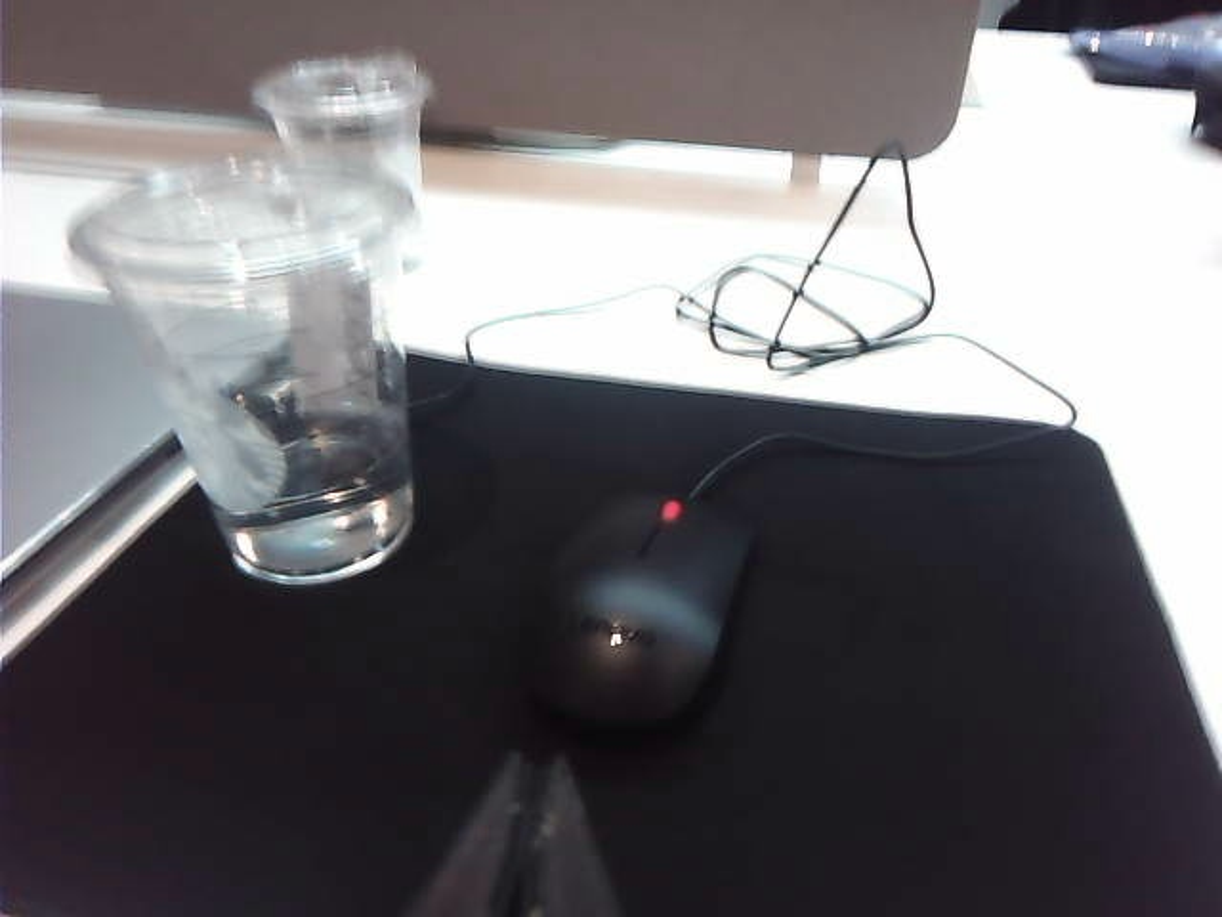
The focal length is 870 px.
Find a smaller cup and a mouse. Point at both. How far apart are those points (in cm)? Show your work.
Smaller cup: pixel (350, 109), depth ≈ 44.9 cm
Mouse: pixel (625, 635), depth ≈ 24.9 cm
Offset across the image ≈ 26.9 cm
Depth offset = 44.9 − 24.9 = 20.0 cm
Total distance = √(offset across the image² + depth offset²) = √(26.9² + 20.0²) = 33.5 cm
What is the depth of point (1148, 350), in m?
0.46
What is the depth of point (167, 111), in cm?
81.7
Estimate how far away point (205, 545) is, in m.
0.32
